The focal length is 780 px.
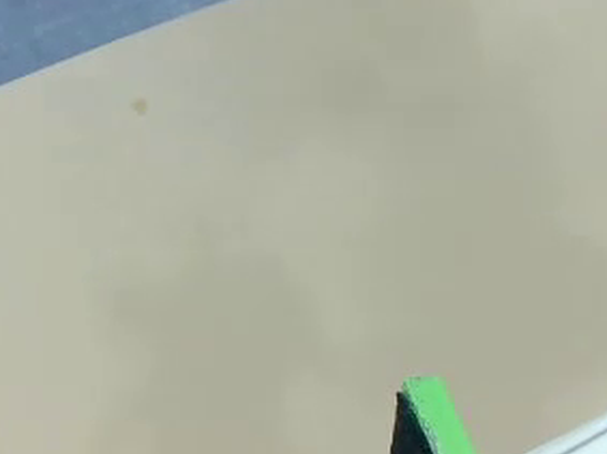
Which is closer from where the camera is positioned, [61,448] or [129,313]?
[61,448]

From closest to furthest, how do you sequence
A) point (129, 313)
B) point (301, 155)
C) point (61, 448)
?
point (61, 448) < point (129, 313) < point (301, 155)

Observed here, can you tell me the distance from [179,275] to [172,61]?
0.261 meters

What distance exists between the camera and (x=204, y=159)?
822mm

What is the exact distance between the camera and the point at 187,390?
72.6cm

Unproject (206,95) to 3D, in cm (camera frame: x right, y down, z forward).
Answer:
(-10.6, -14.6, 85.2)

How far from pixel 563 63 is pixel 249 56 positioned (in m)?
0.362

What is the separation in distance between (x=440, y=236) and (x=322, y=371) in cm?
18.0

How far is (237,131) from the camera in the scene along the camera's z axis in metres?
0.833

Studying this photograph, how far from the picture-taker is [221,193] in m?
0.804

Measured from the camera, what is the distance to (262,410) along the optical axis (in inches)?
28.21

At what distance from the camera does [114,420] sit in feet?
2.344

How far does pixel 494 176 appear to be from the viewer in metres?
0.804

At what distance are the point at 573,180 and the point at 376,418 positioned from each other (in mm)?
325

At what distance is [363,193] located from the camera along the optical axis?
0.800m

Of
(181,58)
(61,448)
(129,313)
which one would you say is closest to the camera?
(61,448)

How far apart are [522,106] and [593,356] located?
0.283 metres

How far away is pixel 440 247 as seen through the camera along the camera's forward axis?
2.545 feet

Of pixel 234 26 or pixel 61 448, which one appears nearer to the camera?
pixel 61 448

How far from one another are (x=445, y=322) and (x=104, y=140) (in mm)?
413

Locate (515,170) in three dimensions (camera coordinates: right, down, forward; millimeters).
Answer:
(226, -58, 805)

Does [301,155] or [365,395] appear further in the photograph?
[301,155]

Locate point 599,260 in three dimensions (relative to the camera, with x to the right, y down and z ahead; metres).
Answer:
(0.305, 0.035, 0.763)
